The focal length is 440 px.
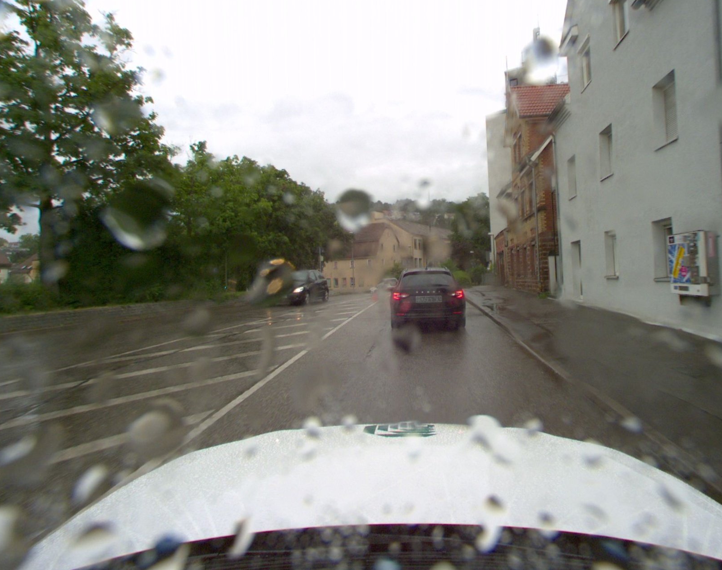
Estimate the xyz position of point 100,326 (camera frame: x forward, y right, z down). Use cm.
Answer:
(1263, -705, 109)

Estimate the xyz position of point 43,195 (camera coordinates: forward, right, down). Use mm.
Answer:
(14090, -9697, -2755)

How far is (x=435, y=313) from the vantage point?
9257mm

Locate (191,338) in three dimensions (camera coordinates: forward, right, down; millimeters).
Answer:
(9933, -3652, 1131)

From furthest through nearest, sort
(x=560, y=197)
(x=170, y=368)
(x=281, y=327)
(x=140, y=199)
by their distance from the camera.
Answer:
(x=140, y=199) > (x=560, y=197) > (x=281, y=327) > (x=170, y=368)

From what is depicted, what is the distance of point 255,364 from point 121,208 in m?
11.8

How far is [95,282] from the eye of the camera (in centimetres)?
1501

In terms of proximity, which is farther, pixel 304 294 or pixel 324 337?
pixel 304 294

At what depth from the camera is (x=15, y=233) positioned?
52.3 feet

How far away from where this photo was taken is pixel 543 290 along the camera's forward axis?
1793 cm

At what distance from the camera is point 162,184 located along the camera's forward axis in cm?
1856

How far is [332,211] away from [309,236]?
60.8 feet

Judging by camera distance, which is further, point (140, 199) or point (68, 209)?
point (140, 199)

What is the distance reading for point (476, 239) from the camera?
2921 inches

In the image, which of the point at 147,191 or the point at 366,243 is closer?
the point at 147,191

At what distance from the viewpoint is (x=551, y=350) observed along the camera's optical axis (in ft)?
23.8

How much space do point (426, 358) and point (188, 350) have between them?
15.3ft

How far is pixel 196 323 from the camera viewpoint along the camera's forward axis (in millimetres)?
12736

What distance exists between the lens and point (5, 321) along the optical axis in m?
11.0

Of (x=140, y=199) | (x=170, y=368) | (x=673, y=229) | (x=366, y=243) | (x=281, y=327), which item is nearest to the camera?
(x=170, y=368)

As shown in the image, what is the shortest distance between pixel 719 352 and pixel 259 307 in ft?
50.0

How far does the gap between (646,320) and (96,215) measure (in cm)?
1632

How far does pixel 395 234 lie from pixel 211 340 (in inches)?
2745
